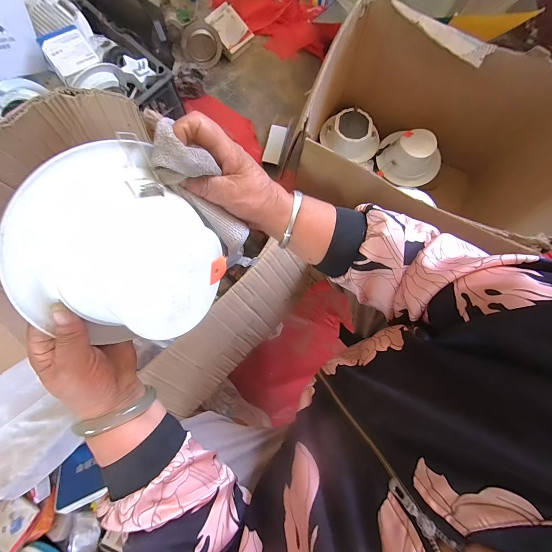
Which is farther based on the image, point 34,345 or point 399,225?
point 399,225

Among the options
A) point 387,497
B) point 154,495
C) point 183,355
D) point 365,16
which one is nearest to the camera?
point 387,497

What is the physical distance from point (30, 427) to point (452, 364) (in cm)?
56.1

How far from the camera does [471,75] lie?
73.4cm

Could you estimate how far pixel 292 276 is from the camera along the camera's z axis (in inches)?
21.07

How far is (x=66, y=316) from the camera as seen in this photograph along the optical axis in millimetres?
225

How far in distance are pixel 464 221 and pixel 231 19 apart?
1.058m

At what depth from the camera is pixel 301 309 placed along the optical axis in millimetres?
827

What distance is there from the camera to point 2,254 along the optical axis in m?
0.189

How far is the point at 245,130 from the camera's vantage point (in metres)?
0.948

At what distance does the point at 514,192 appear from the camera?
2.608 ft

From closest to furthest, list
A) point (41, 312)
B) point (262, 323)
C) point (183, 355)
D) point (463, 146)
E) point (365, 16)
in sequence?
point (41, 312), point (183, 355), point (262, 323), point (365, 16), point (463, 146)

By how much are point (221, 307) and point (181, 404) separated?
19.7 cm

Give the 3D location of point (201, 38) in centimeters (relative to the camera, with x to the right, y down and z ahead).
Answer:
(-25.1, -80.4, 95.9)

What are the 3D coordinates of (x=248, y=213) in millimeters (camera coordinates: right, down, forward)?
(-26, -60, 270)

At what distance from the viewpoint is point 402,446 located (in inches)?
7.93

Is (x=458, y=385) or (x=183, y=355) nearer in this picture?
(x=458, y=385)

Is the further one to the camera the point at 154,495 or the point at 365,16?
the point at 365,16

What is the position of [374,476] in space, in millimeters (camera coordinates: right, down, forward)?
(71, 146, 206)

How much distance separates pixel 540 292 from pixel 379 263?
0.421 ft

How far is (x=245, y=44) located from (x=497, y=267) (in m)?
1.152

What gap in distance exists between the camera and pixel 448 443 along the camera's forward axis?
175 millimetres

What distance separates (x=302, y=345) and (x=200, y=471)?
0.540 metres
